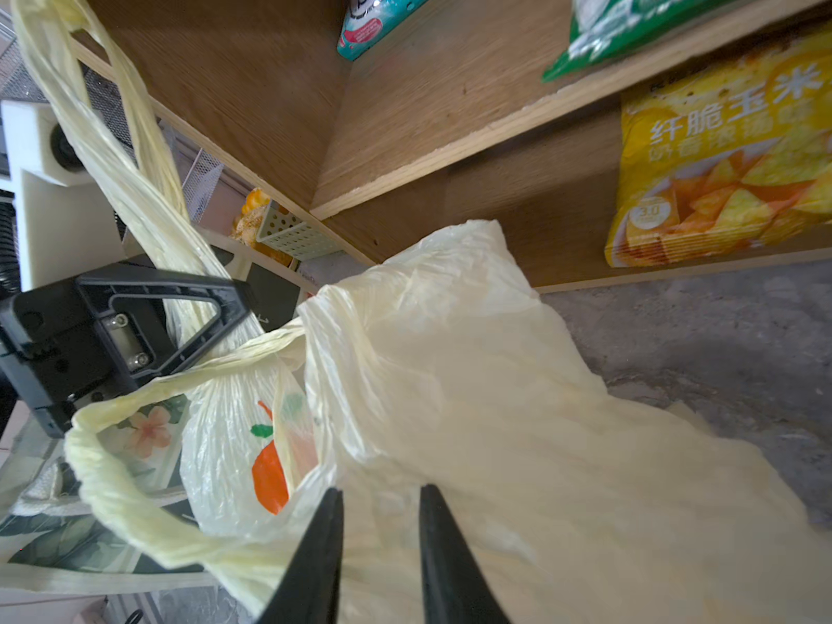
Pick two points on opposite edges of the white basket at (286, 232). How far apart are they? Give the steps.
Real size ≈ 10.8 cm
Edge pixels: (263, 219), (318, 256)
Apparent size = √((318 - 263)² + (256 - 219)²) = 66 px
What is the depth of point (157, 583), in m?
0.293
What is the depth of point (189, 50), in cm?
19.4
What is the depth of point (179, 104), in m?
0.188
